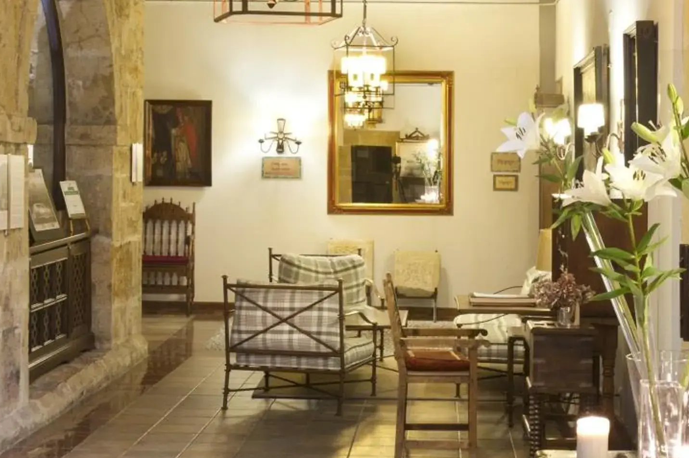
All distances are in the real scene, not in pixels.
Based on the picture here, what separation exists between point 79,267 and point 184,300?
14.2ft

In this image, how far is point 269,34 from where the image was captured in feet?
43.6

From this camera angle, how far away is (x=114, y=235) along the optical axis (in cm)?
937

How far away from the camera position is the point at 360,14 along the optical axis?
13113mm

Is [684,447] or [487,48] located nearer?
[684,447]

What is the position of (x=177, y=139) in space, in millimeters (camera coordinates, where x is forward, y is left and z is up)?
(13277, 1660, 893)

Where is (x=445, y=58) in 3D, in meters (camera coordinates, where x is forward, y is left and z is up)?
(13.16, -1.00, 1.68)

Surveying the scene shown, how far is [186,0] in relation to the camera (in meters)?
13.3

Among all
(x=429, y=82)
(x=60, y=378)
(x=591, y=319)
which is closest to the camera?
(x=591, y=319)

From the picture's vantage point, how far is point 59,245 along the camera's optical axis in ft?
27.9

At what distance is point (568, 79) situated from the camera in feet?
37.3

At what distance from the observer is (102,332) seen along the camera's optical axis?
9359mm

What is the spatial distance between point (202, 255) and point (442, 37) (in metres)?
3.22

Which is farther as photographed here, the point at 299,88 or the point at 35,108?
the point at 299,88

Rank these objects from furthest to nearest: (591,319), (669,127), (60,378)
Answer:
1. (60,378)
2. (591,319)
3. (669,127)

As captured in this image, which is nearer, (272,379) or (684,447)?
(684,447)

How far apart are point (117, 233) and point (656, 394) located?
708 centimetres

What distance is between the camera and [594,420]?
10.3ft

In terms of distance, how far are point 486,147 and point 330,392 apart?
5114 mm

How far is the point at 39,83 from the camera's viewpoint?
30.0ft

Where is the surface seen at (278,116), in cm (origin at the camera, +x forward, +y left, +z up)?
(1327, 66, 112)

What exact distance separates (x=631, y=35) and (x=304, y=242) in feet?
21.9

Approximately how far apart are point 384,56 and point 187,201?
2.53 meters
